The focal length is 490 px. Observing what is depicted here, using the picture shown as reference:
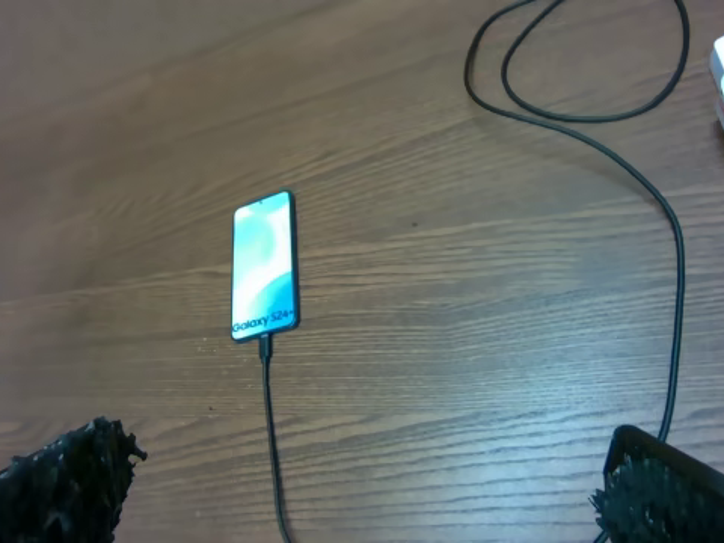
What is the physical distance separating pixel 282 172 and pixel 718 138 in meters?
0.413

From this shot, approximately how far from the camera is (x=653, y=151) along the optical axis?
392 millimetres

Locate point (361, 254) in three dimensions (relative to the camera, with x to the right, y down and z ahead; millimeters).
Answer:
(0, -17, 470)

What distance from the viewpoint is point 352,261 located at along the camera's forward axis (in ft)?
1.545

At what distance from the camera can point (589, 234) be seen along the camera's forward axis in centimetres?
38.7

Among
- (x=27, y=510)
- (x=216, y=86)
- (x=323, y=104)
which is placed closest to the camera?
(x=27, y=510)

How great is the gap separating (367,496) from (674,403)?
230 millimetres

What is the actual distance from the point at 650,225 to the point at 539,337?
12.2cm

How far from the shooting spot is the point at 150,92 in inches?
29.49

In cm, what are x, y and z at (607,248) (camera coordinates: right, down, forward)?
(19.2, -1.8, 37.7)

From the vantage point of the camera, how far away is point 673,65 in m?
0.414

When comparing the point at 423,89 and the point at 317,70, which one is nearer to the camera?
the point at 423,89

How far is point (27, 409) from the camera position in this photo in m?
0.581

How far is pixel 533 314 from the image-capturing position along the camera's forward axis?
38.1 centimetres

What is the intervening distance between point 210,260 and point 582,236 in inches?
15.07

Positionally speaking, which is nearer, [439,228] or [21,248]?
[439,228]

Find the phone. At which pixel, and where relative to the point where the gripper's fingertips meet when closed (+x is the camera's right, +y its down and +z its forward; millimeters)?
(266, 266), offset (-99, -40, 406)

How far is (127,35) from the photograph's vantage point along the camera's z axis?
72.8 centimetres
